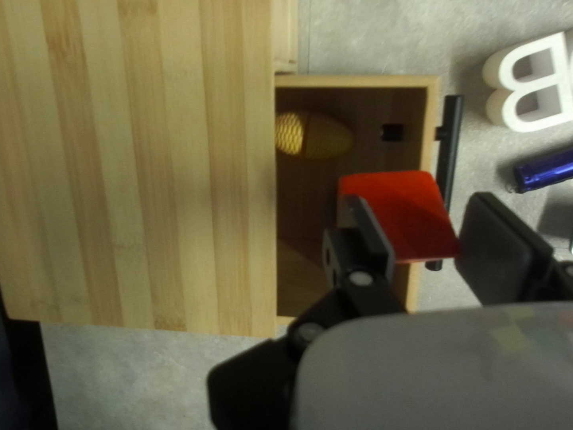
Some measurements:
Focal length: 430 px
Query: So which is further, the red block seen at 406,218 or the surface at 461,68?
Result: the surface at 461,68
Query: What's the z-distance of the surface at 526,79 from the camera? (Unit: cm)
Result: 34.6cm
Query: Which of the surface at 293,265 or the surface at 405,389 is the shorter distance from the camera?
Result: the surface at 405,389
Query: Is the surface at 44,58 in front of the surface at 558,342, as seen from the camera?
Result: no
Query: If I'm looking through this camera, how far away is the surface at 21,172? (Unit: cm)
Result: 26.4cm
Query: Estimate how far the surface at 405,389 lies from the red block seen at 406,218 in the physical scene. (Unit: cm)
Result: 10.2cm
